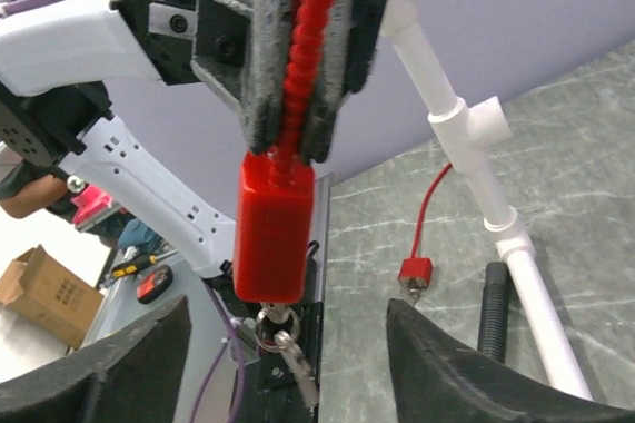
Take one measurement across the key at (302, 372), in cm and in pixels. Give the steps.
Real size ≈ 10.0 cm
Opposite edges: (281, 330), (317, 403)
Size in the image = √((317 − 281)² + (403 − 330)²) = 81 px
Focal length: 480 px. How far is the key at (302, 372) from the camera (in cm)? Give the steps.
Depth = focal length × real size / size in the image = 480 × 10.0 / 81 = 59.3 cm
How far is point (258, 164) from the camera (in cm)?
11.2
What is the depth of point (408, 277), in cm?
55.1
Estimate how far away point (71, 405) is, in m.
0.075
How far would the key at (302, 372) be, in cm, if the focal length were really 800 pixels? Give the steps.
Depth = focal length × real size / size in the image = 800 × 10.0 / 81 = 98.8 cm
